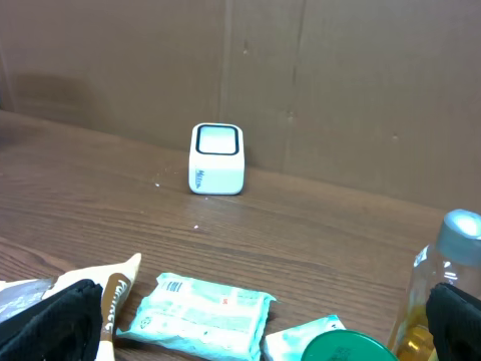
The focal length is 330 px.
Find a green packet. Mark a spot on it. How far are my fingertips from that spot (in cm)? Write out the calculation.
Where the fingertips would meet: pixel (271, 298), depth ≈ 9.5 cm
Green packet: pixel (200, 317), depth ≈ 28.5 cm
Forward = object depth − fingertip depth = 28.5 − 9.5 = 19.0 cm
Right of the fingertips ≈ -6.3 cm
Down from the fingertips ≈ 8.7 cm
Total distance = √(forward² + right² + down²) = √(19.0² + (-6.3)² + 8.7²) = 21.8 cm
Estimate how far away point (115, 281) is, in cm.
27.6
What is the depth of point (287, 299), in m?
0.351
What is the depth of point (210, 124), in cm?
59.0
